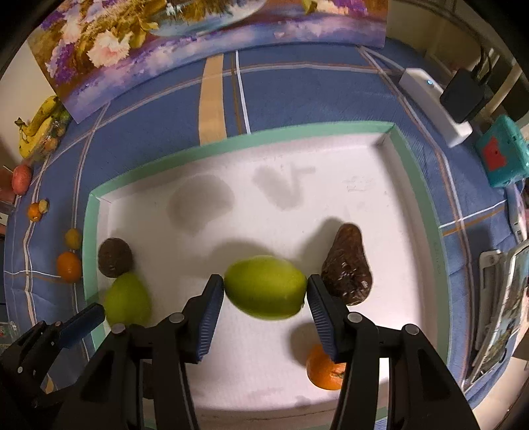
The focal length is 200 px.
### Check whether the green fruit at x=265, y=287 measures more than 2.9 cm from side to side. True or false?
true

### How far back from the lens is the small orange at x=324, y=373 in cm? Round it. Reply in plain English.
9 cm.

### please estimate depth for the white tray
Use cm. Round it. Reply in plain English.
Approximately 15 cm.

